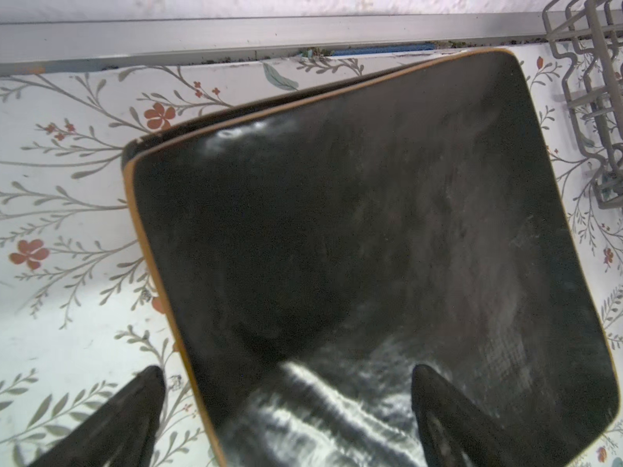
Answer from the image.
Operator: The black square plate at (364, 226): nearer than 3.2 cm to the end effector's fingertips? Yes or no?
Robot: No
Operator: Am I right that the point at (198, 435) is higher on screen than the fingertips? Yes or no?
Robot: No
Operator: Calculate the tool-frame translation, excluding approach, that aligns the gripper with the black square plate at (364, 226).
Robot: Right 3.4 cm, up 3.8 cm
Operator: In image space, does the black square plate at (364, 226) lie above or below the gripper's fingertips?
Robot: Above
